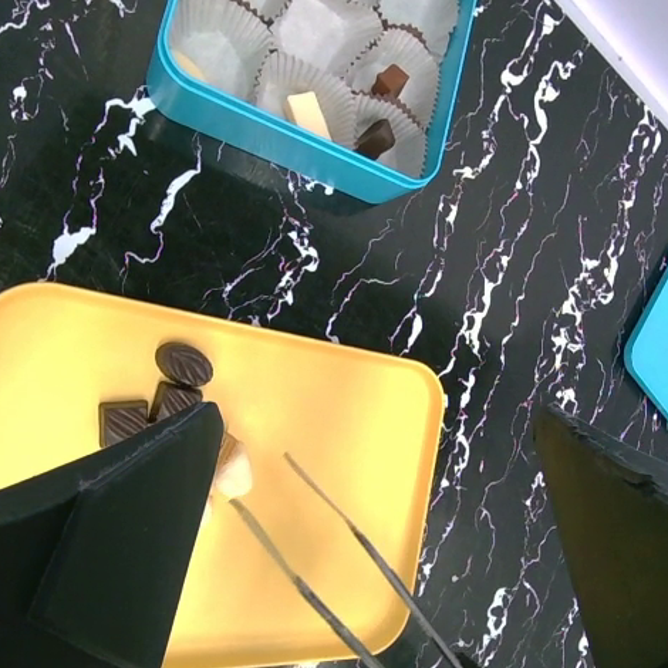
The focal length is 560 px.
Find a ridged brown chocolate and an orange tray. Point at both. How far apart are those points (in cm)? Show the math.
Ridged brown chocolate: at (181, 363), depth ≈ 33.5 cm
Orange tray: at (56, 348), depth ≈ 31.2 cm
Offset in the image plane ≈ 6.4 cm
Depth offset = 33.5 − 31.2 = 2.3 cm
Straight-line distance = √(offset in the image plane² + depth offset²) = √(6.4² + 2.3²) = 6.8 cm
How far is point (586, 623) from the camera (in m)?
0.114
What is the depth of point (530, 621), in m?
0.504
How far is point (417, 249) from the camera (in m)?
0.435
